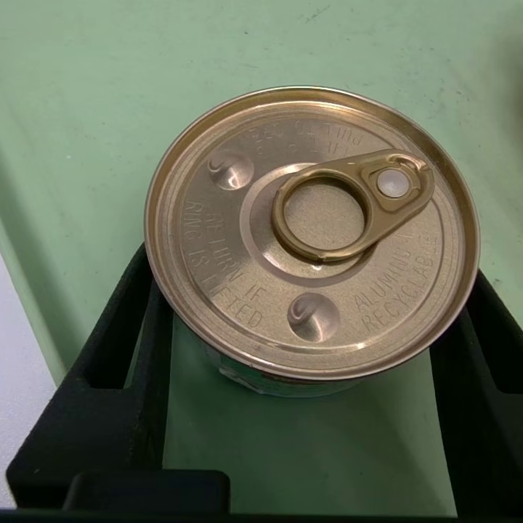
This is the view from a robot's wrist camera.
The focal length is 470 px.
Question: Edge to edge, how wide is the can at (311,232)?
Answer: 6.7 cm

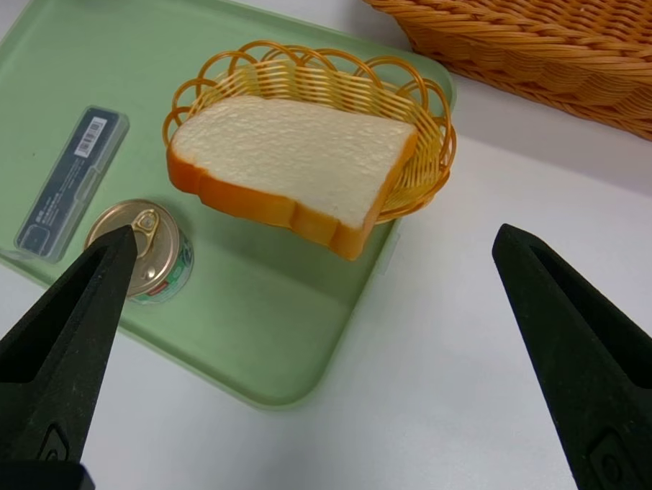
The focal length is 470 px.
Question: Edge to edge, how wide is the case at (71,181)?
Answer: 3.7 cm

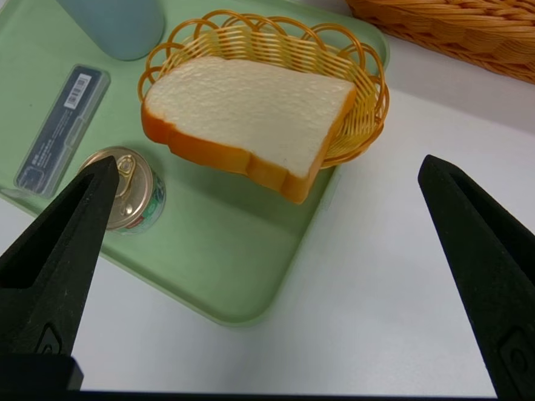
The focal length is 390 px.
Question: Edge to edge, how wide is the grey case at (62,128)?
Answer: 3.7 cm

